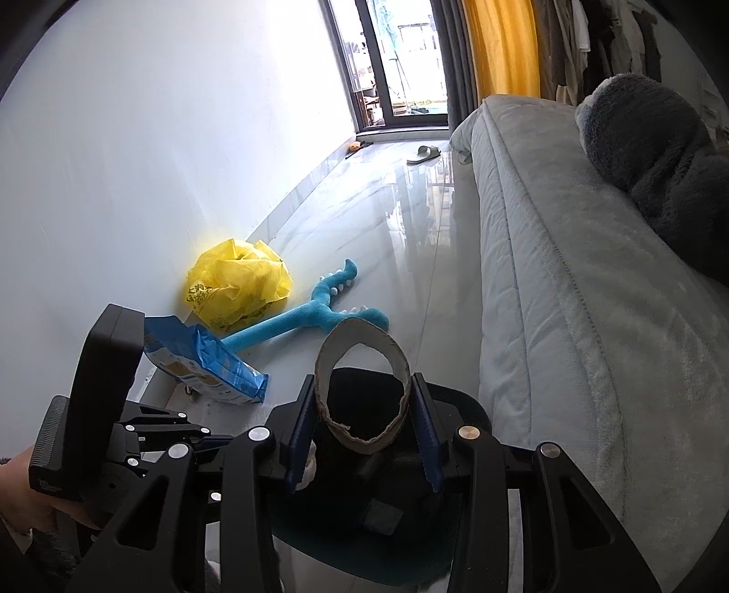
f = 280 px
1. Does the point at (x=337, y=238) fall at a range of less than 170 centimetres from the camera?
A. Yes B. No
A
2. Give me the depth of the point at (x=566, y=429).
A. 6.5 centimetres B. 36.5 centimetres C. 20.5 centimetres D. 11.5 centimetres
D
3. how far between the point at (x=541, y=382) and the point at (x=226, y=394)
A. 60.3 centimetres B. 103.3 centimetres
A
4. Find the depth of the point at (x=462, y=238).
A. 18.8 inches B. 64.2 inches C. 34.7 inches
C
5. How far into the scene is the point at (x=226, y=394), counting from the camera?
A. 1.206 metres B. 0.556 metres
B
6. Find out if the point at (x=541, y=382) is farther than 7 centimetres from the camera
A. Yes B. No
A
